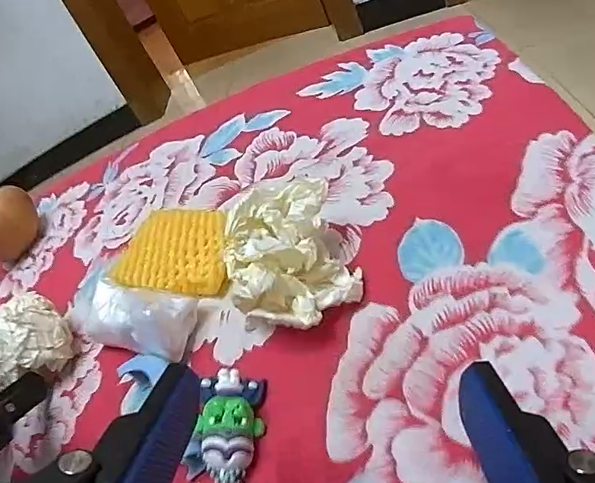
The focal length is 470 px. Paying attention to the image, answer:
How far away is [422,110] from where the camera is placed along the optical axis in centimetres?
28.7

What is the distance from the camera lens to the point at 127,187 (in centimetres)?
37.4

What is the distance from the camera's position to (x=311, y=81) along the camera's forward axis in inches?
14.56

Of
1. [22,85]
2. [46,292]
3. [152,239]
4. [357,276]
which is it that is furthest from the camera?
[22,85]

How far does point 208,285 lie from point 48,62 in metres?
1.82

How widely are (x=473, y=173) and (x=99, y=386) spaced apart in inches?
9.30

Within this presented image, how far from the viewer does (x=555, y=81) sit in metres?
1.09

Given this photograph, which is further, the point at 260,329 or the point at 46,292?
the point at 46,292

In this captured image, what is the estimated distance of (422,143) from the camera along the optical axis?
0.876ft

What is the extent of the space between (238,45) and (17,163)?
1.18 meters

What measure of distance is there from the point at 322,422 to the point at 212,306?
9.3 centimetres

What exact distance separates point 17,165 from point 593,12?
8.150 feet

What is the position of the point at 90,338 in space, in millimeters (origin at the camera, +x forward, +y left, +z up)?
(248, 120, -55)

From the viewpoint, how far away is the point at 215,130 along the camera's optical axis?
0.38 metres

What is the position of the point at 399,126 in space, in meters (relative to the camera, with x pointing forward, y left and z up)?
(0.285, -0.064, 0.073)

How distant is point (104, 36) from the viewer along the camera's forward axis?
1.57 m

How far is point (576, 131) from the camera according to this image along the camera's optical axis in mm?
225

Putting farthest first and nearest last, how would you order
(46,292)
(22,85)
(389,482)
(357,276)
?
(22,85) → (46,292) → (357,276) → (389,482)

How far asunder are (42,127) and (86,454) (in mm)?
2096

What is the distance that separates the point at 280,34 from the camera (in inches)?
75.53

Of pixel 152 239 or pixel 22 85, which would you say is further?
pixel 22 85

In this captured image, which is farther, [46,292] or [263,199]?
[46,292]

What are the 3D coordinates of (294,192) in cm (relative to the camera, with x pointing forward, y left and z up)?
(21.9, 0.2, 2.3)
